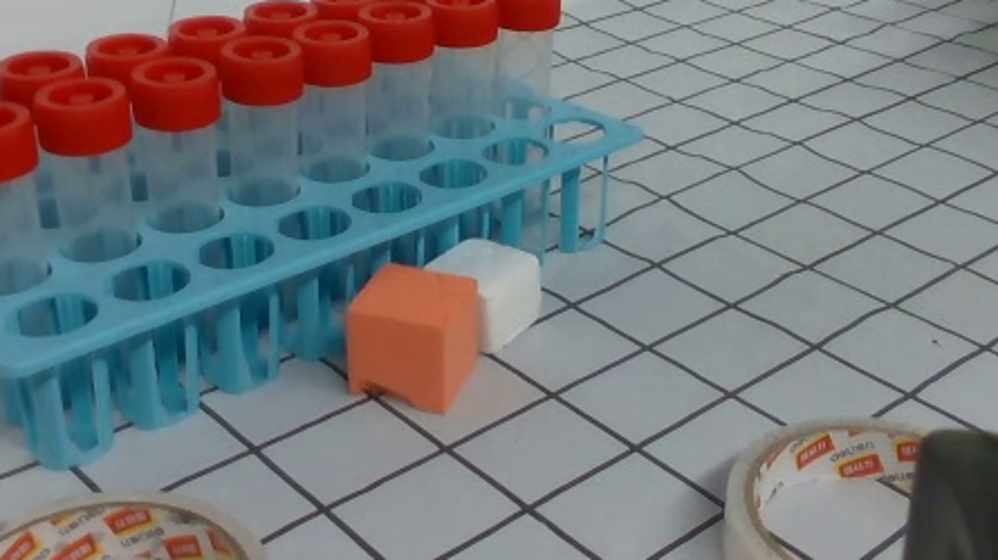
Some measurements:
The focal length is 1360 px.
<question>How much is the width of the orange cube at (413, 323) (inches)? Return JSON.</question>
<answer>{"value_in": 2}</answer>
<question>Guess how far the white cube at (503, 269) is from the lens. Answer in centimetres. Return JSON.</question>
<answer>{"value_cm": 51}</answer>
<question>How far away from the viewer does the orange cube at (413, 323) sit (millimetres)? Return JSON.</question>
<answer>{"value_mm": 468}</answer>
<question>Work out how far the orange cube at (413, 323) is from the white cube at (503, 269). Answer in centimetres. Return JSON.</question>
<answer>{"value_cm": 6}</answer>
